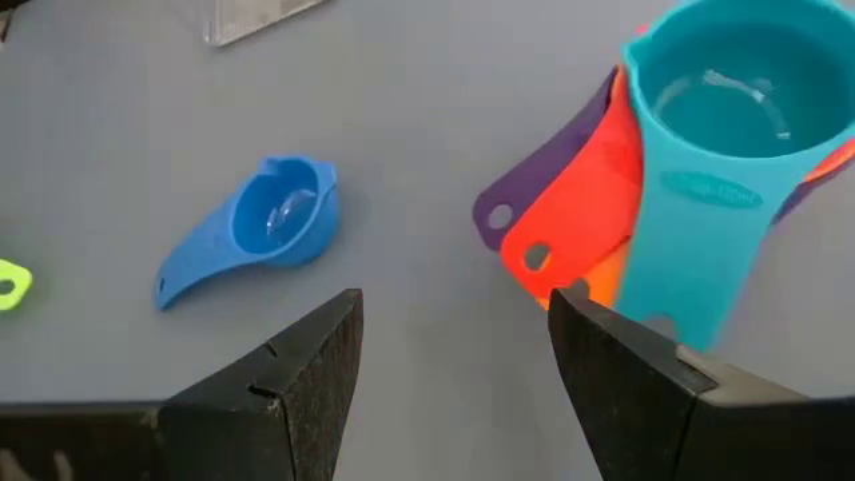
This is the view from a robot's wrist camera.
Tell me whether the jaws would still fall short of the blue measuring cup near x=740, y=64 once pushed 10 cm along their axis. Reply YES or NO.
NO
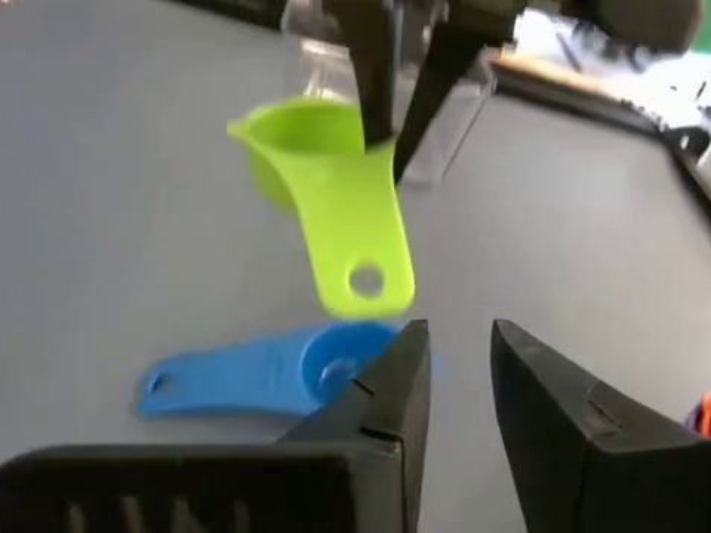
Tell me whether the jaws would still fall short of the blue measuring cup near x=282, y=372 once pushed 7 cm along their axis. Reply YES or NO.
YES
